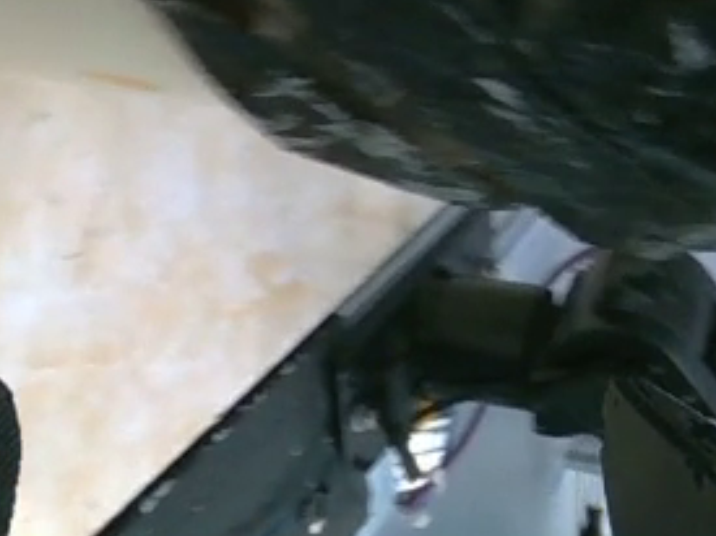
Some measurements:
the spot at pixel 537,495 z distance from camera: 86.1 centimeters
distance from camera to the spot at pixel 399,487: 58.9 centimeters
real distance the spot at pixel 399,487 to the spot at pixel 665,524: 47.3 centimeters
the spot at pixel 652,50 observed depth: 11.7 centimeters
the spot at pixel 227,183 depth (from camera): 40.2 centimeters
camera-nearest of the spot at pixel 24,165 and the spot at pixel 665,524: the spot at pixel 665,524
